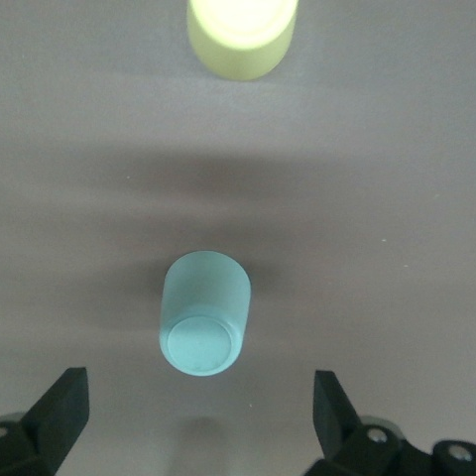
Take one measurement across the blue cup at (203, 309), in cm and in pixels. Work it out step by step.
Real size ~ 10.0 cm
Endpoints: (195, 375), (212, 251)
Size in pixels = sqrt((212 - 195)**2 + (375 - 251)**2) = 125 px
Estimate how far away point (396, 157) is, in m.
0.301
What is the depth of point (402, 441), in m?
0.105
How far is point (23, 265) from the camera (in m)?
0.329
